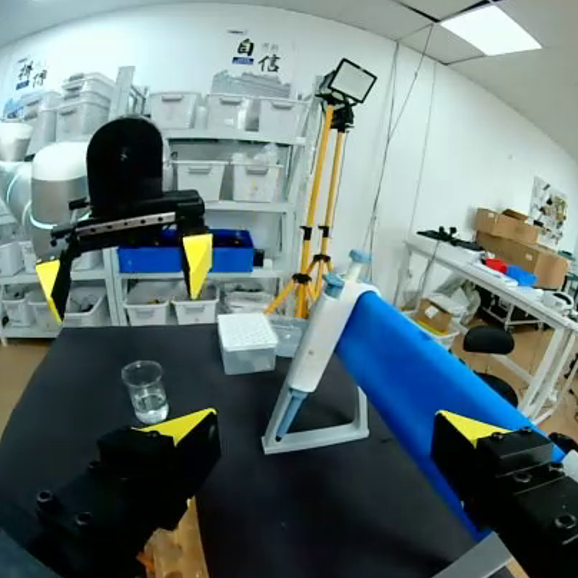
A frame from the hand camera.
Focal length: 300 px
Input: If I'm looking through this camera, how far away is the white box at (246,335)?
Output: 56.6 cm.
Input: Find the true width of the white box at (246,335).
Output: 10.6 cm.
